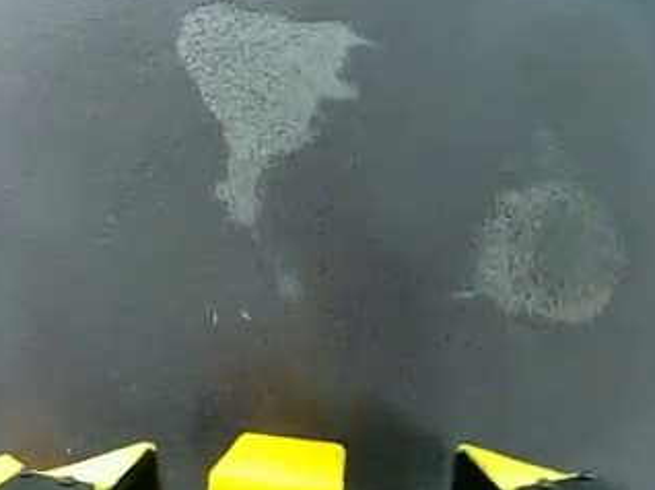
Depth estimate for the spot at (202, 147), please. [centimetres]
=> 12.0 centimetres.
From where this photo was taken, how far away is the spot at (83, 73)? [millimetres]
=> 127 millimetres.
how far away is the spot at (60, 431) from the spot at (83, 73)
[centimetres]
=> 12.4 centimetres.
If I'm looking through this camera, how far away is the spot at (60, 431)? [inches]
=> 4.5 inches.
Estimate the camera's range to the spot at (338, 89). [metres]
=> 0.120 metres.
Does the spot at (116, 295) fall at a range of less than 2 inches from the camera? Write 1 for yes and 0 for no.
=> 0
